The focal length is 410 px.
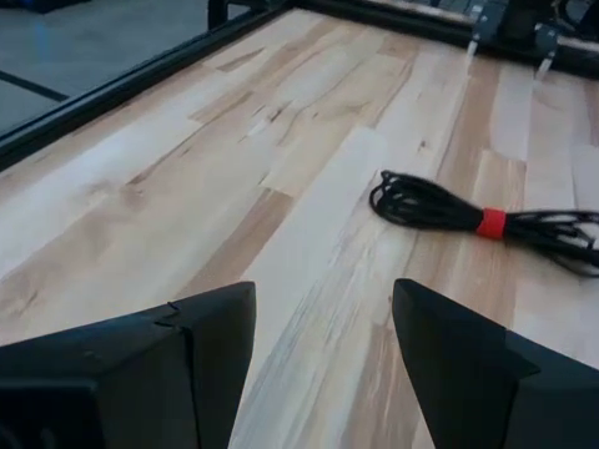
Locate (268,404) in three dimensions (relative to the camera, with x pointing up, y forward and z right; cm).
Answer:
(-9.8, 21.8, -1.7)

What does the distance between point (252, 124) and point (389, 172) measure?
0.510ft

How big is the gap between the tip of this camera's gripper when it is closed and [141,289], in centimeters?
18.8

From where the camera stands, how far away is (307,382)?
0.229 meters

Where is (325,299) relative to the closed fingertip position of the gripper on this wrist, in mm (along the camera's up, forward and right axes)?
(-30, 162, 10)

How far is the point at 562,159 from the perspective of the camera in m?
0.437

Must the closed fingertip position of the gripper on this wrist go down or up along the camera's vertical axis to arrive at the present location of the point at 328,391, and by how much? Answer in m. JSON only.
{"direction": "down", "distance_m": 0.074}

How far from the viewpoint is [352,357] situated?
244 mm

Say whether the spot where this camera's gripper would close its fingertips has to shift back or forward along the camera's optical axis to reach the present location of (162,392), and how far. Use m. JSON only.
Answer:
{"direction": "back", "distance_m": 0.056}

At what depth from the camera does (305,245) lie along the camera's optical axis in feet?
1.003

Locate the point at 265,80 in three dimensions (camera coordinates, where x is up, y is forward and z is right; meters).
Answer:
(0.177, 0.497, -0.043)

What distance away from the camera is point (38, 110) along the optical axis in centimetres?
168.0

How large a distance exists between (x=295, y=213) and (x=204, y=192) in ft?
0.257

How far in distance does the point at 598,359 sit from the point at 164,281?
28.6 centimetres

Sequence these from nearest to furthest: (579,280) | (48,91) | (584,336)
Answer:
(584,336) < (579,280) < (48,91)

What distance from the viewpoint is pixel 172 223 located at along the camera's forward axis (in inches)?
12.06

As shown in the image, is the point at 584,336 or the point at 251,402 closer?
the point at 251,402

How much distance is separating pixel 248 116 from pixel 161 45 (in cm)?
220.1

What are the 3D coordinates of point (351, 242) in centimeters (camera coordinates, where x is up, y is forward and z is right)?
(-1.4, 31.3, 3.9)

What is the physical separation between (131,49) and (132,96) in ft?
6.964

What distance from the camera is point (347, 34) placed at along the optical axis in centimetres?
64.1

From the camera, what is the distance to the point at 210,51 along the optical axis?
53.5cm

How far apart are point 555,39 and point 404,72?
0.259 metres

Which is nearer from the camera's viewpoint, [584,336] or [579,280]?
[584,336]

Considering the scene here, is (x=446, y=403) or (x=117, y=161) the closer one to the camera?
(x=446, y=403)

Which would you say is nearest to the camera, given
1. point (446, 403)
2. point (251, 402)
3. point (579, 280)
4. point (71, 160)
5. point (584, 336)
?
point (446, 403)

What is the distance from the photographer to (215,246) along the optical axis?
0.295 meters
